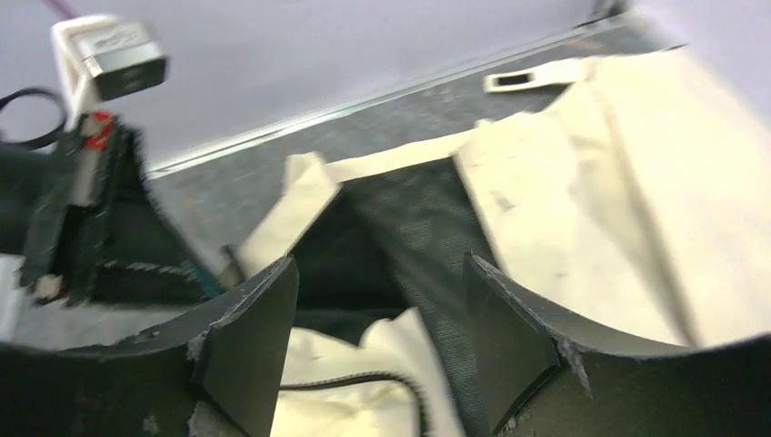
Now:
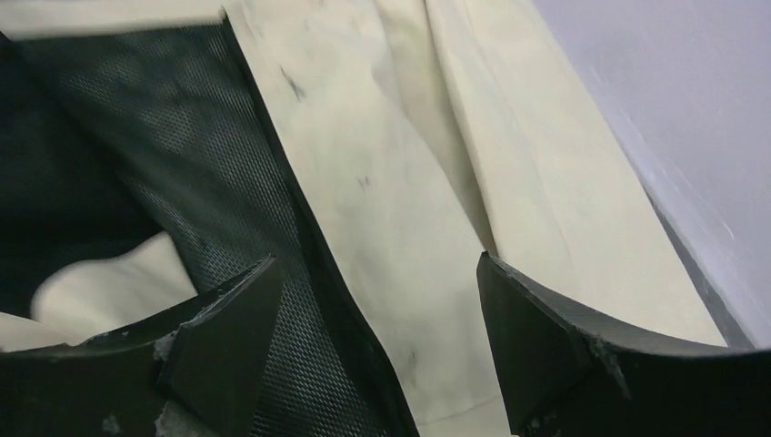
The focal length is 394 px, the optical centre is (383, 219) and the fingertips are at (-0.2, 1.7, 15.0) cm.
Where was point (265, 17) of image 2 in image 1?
[480, 153]
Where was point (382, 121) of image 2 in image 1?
[574, 227]
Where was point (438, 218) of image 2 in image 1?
[629, 309]
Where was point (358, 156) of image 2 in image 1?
[554, 254]
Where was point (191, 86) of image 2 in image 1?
[431, 206]
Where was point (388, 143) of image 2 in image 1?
[580, 244]
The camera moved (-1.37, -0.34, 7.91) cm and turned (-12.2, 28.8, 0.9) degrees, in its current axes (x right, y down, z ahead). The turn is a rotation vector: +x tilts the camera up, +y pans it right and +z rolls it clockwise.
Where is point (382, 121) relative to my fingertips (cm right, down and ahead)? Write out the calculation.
In image 1: (574, 227)
Lens distortion: small
Corrected for the turn = (574, 227) rotated by (12.2, -28.8, -0.9) degrees = (363, 143)
Disparity in y = 143 - 121 = 22 px
Pixels from centre = 143 - 219 = -76 px
Depth = (focal length · move down - pixels from centre · move ahead) / disparity = (394 · (-0.34) - (-76) · 7.91) / 22 = (-133.96 - (-601.16)) / 22 = 467.2 / 22 = 21.2 cm
Right of the camera = (x - centre x) · depth / focal length = (382 - 383) · 21.2 / 394 = -0.1 cm
Down from the camera = (y - centre y) · depth / focal length = (121 - 219) · 21.2 / 394 = -5.3 cm
From the fingertips = (right, down, depth) - fingertips = (-0.1, -5.3, 21.2) - (-0.2, 1.7, 15.0) = (0.1, -7.0, 6.2) cm
Is that point where the fingertips would close? no
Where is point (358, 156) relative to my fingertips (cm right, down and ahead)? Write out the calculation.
In image 1: (554, 254)
Lens distortion: small
Corrected for the turn = (554, 254) rotated by (12.2, -28.8, -0.9) degrees = (346, 168)
Disparity in x = 346 - 358 = -12 px
Pixels from centre = 346 - 383 = -37 px
Depth = (focal length · move right - pixels from centre · move ahead) / disparity = (394 · (-1.37) - (-37) · 7.91) / (-12) = (-539.78 - (-292.67)) / (-12) = -247.11 / (-12) = 20.6 cm
Right of the camera = (x - centre x) · depth / focal length = (358 - 383) · 20.6 / 394 = -1.3 cm
Down from the camera = (y - centre y) · depth / focal length = (156 - 219) · 20.6 / 394 = -3.3 cm
From the fingertips = (right, down, depth) - fingertips = (-1.3, -3.3, 20.6) - (-0.2, 1.7, 15.0) = (-1.1, -5.0, 5.6) cm
Is that point where the fingertips would close? no
